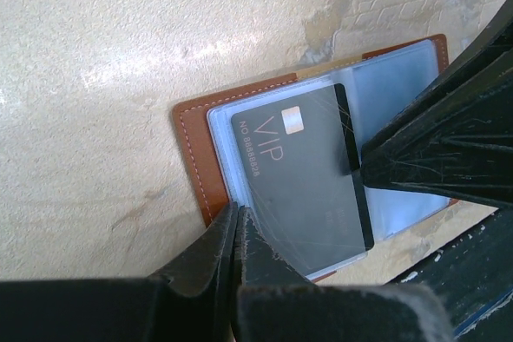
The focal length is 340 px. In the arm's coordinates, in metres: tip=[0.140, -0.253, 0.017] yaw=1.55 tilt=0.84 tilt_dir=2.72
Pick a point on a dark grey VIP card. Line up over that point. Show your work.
Dark grey VIP card: at (307, 172)
Where the gripper would land: (232, 210)
Gap right in the image ≈ 0.033 m
Gap up in the image ≈ 0.017 m
Image right, in the arm's axes = (cos(yaw), sin(yaw)) = (cos(1.55), sin(1.55)) = (0.021, 1.000)
Image up, in the arm's axes = (-sin(yaw), cos(yaw)) = (-1.000, 0.021)
Move = gap right × image right + gap up × image up = 0.033 × (0.021, 1.000) + 0.017 × (-1.000, 0.021) = (-0.016, 0.033) m
New position = tip + move = (0.140, -0.253) + (-0.016, 0.033) = (0.124, -0.220) m
Length of the move = √((-0.016)² + 0.033²) = 0.037 m
Lined up before the move (within 0.02 m)? 0.037 ≥ 0.02, so no
